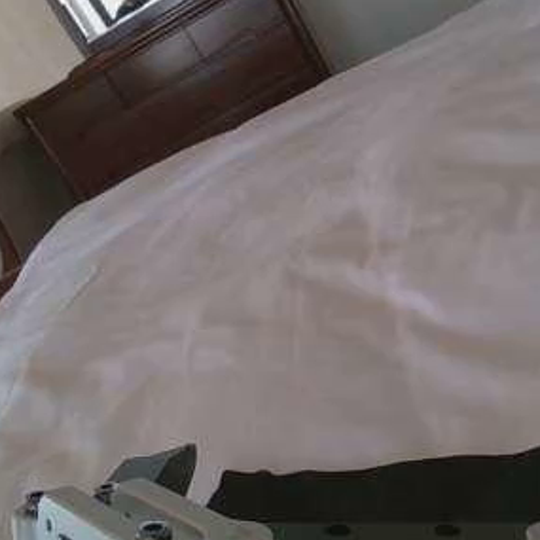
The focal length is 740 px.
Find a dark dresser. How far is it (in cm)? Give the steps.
Location: (230, 55)
Edge pixels: (46, 148), (298, 16)
Span in pixels = √((298 - 46)² + (148 - 16)²) = 284 px
Actual span ≈ 112.6 cm
Distance = focal length · actual span / span in pixels = 740 · 112.6 / 284 = 293.4 cm
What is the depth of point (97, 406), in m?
0.599
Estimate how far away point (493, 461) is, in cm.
34.9
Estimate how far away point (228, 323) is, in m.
0.610
